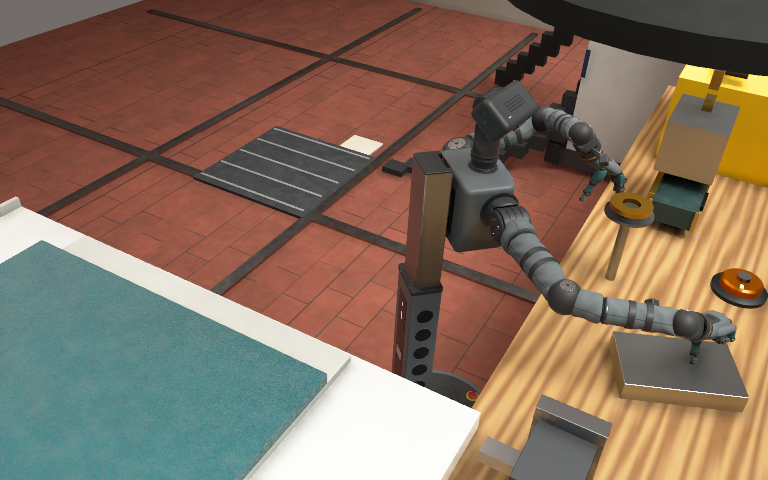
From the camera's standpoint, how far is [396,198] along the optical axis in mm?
3990

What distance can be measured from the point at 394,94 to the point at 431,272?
11.186ft

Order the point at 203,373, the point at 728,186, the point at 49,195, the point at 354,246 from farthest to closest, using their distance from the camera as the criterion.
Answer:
the point at 49,195 → the point at 354,246 → the point at 728,186 → the point at 203,373

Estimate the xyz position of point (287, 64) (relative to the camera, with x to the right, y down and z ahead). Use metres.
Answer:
(-0.772, -1.405, 5.555)

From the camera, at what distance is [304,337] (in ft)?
5.415

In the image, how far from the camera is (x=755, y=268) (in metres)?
2.067

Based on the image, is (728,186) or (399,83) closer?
(728,186)

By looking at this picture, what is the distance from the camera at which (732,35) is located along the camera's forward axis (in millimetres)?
697

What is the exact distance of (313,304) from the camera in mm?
3213

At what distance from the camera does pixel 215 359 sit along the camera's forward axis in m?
1.540

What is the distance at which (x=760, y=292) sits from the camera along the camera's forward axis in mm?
1918

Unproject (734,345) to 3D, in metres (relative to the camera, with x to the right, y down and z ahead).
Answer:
(0.905, 0.272, 1.791)

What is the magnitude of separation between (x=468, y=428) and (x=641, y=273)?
2.781 feet

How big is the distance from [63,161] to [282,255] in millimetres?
1658

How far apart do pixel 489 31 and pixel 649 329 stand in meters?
5.348

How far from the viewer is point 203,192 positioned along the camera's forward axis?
3957mm

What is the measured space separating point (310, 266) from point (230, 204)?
0.727 meters

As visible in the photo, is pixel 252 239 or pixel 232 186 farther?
pixel 232 186

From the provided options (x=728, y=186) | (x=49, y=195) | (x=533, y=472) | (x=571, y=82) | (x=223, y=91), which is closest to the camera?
(x=533, y=472)

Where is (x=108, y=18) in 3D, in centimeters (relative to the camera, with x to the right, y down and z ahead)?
(-248.5, -199.8, 626.2)

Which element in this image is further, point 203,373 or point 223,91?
point 223,91

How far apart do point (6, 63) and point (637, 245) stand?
199.65 inches

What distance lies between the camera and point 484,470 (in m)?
1.451
